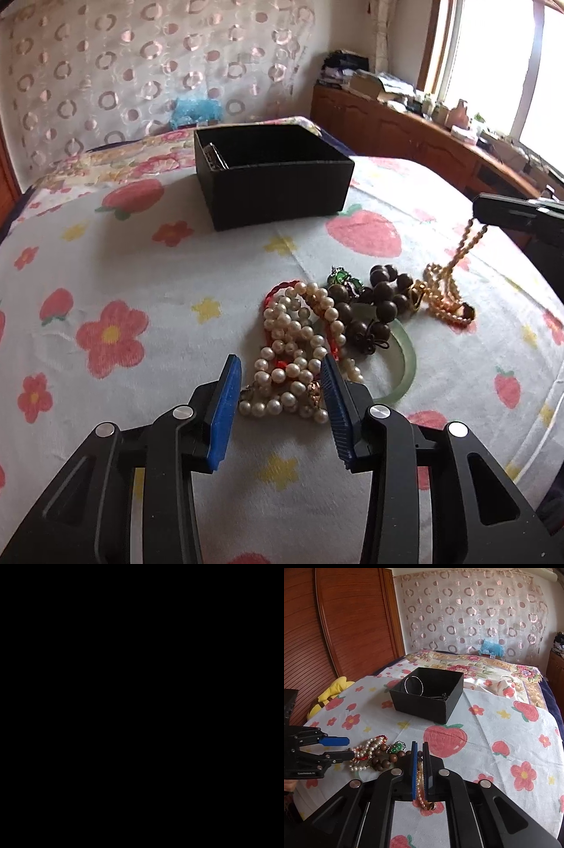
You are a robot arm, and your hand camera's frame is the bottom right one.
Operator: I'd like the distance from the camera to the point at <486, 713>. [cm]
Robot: I'd estimate 26.6 centimeters.
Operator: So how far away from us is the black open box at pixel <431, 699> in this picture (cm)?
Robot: It's 23.2 centimeters away.
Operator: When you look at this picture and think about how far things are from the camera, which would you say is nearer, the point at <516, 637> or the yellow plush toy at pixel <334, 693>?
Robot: the yellow plush toy at pixel <334, 693>
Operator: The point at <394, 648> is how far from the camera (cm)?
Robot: 131.3 centimeters from the camera.
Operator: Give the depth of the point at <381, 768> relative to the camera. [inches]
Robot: 7.2 inches, roughly.
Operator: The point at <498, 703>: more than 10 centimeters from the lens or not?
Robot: yes
